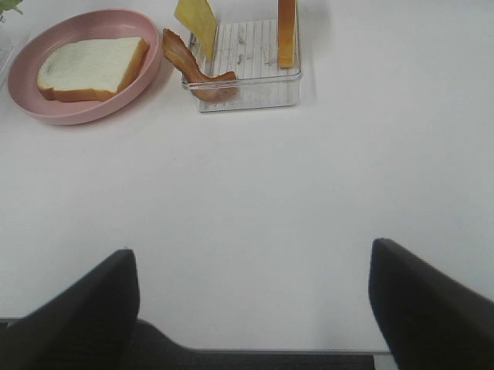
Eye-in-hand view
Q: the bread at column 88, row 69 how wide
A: 0.130 m.
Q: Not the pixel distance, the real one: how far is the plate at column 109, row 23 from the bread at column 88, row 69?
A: 0.116 m.
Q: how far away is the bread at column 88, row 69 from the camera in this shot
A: 0.493 m.
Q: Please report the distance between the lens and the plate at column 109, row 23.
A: 0.569 m.
